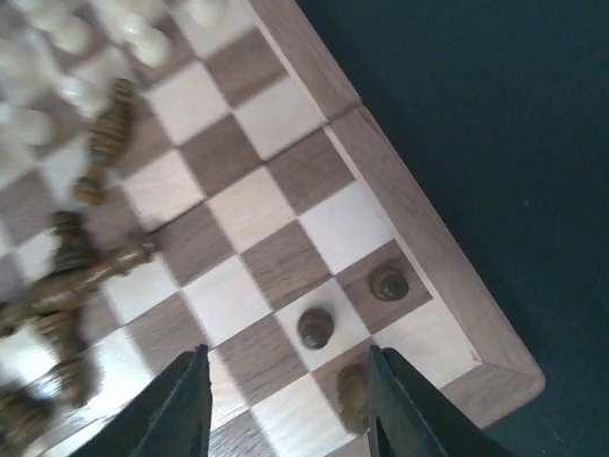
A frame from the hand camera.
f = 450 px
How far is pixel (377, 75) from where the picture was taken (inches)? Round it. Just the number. 9
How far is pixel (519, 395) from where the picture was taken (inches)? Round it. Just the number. 7
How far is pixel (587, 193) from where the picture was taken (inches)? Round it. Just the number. 9
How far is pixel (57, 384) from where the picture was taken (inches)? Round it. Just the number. 8
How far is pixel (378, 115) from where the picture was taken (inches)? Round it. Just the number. 9
